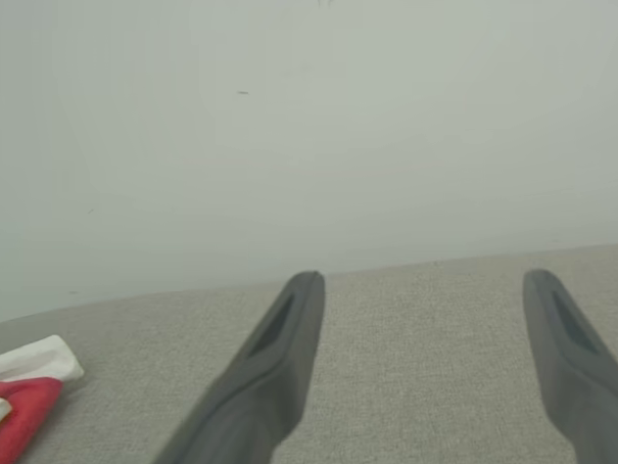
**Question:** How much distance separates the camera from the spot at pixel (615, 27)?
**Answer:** Estimated at 51.2cm.

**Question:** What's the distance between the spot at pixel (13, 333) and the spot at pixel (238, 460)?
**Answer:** It's about 51.3cm.

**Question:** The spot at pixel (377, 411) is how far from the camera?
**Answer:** About 29.0cm from the camera.

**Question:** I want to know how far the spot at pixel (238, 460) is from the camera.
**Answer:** Close to 7.2cm.

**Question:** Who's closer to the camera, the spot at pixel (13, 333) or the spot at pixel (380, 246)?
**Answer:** The spot at pixel (13, 333) is closer.

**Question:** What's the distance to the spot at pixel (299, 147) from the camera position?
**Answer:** The spot at pixel (299, 147) sits about 61.3cm away.

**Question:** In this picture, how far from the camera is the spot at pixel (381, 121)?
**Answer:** I'd say 58.8cm.

